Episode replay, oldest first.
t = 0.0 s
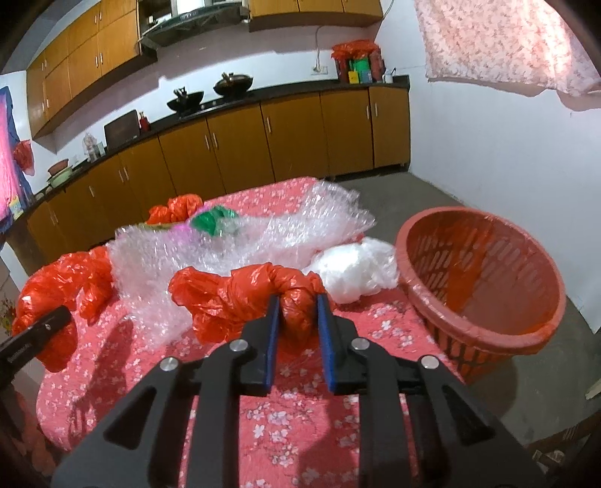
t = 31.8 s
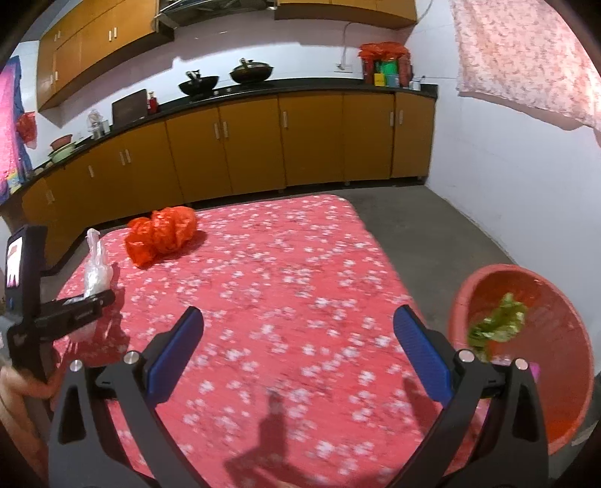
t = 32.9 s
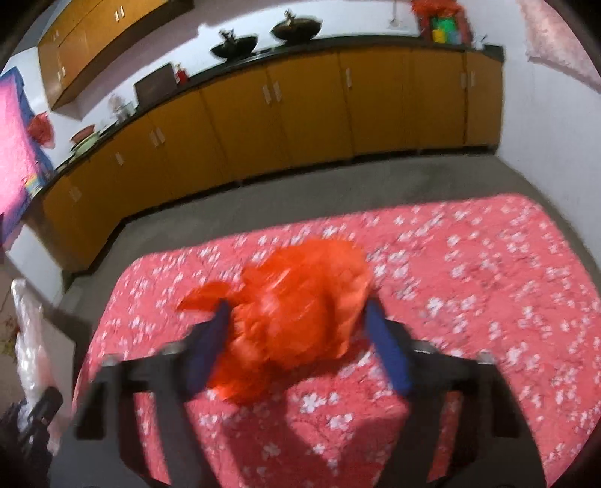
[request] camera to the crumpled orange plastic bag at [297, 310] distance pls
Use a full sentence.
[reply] The distance between the lens and the crumpled orange plastic bag at [297, 310] is 9.6 centimetres.
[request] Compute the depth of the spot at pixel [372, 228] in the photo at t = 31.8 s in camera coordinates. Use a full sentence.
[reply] As far as I can tell, the spot at pixel [372, 228] in the photo at t = 31.8 s is 124.1 centimetres from the camera.
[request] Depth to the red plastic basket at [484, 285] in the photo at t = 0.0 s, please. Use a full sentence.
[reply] The camera's distance to the red plastic basket at [484, 285] in the photo at t = 0.0 s comes out to 34.1 centimetres.
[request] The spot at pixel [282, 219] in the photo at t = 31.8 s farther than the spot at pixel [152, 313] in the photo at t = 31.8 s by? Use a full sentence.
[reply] Compared with the spot at pixel [152, 313] in the photo at t = 31.8 s, the spot at pixel [282, 219] in the photo at t = 31.8 s is farther from the lens by 14.6 centimetres.
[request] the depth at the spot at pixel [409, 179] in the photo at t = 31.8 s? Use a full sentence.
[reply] The spot at pixel [409, 179] in the photo at t = 31.8 s lies at roughly 176.4 centimetres from the camera.
